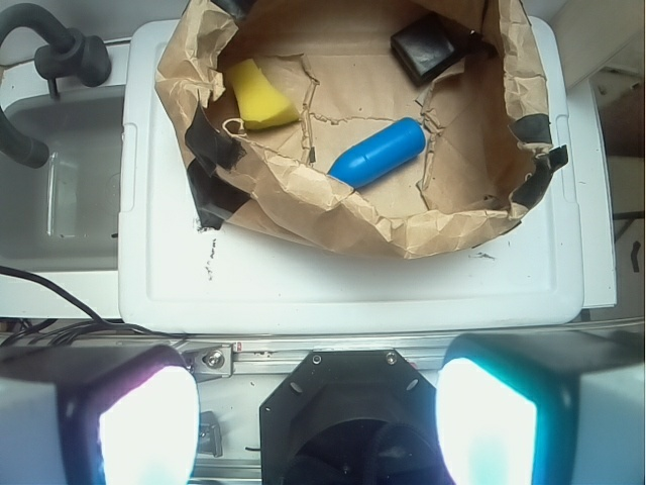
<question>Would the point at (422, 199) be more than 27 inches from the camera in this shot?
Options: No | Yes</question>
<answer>No</answer>
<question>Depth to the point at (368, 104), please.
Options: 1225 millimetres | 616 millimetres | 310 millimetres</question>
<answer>310 millimetres</answer>
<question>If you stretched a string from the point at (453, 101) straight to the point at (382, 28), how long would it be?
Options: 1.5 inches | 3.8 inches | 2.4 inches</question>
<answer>3.8 inches</answer>
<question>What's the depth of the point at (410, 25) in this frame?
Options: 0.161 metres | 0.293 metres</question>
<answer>0.293 metres</answer>
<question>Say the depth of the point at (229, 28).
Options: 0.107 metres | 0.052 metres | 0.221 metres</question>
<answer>0.221 metres</answer>
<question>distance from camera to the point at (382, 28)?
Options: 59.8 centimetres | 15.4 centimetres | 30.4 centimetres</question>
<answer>30.4 centimetres</answer>
